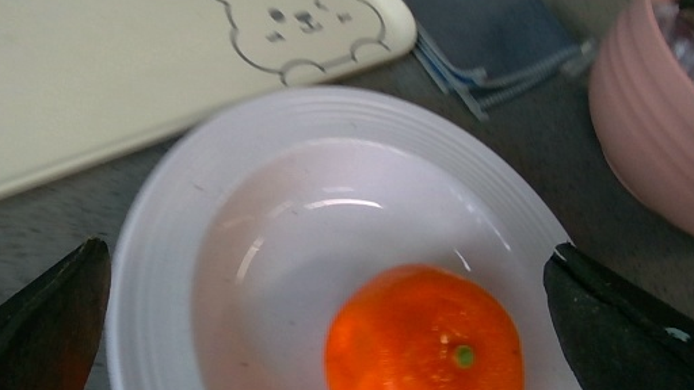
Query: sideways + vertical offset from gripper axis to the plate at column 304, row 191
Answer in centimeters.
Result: 0.6 cm right; 8.1 cm down
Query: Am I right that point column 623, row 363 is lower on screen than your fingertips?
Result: yes
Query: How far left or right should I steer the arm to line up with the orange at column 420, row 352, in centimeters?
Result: 4.0 cm right
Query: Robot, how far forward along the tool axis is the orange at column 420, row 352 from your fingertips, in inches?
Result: 1.7 in
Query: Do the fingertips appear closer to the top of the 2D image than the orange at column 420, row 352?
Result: yes
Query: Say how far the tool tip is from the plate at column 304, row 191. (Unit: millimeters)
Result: 160 mm
